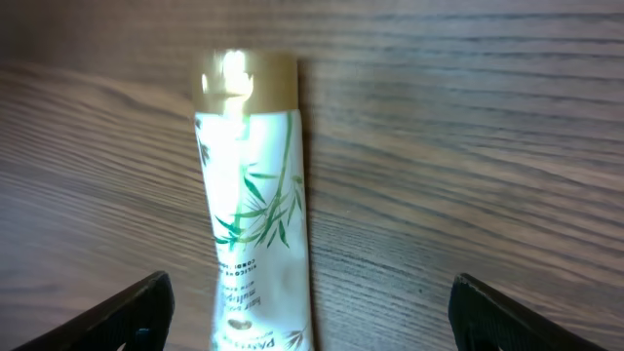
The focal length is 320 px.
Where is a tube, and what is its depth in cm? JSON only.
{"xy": [248, 120], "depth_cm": 13.3}
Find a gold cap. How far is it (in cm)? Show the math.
Location: (244, 78)
Edge pixels: (192, 81), (296, 81)
Apparent size = 296 - 192 = 104 px
Physical size ≈ 4.6 cm
Depth = focal length * physical size / apparent size = 320 * 4.6 / 104 = 14.2 cm
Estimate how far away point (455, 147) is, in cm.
15.8
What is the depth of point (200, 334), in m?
0.224
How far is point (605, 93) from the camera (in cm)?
13.9
